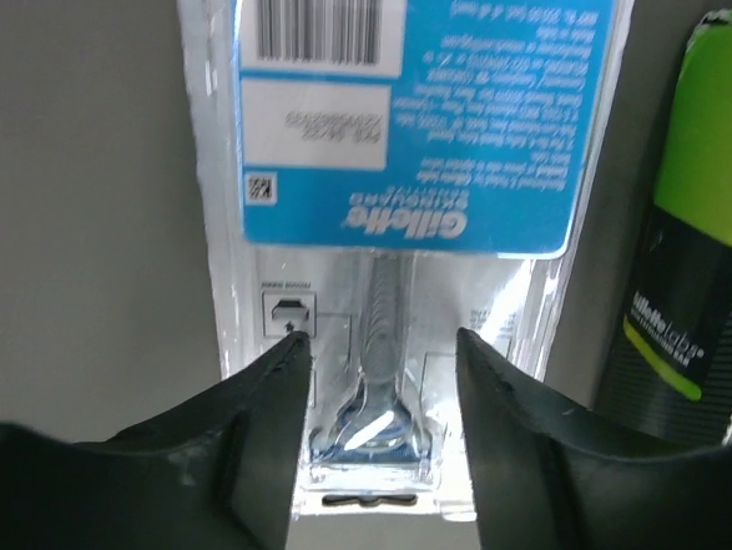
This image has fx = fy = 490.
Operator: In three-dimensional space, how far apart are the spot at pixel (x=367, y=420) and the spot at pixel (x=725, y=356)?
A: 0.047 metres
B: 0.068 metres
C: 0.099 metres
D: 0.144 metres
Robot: C: 0.099 metres
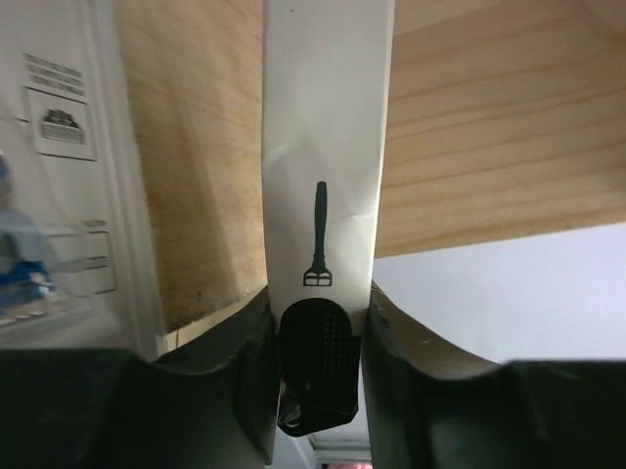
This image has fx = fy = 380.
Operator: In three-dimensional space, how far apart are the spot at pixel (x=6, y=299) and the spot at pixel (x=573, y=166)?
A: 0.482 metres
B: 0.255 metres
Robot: B: 0.255 metres
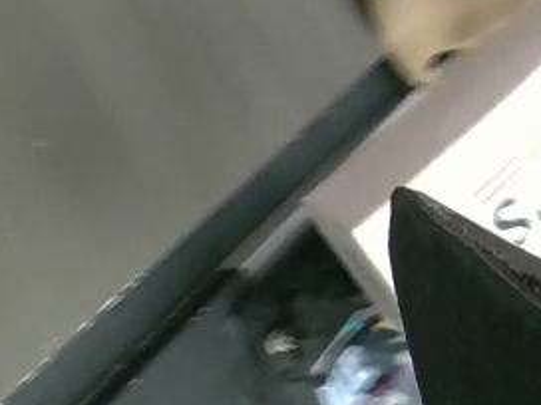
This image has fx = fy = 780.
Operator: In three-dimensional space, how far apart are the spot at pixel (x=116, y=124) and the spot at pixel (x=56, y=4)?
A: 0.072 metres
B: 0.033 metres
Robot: A: 0.072 metres
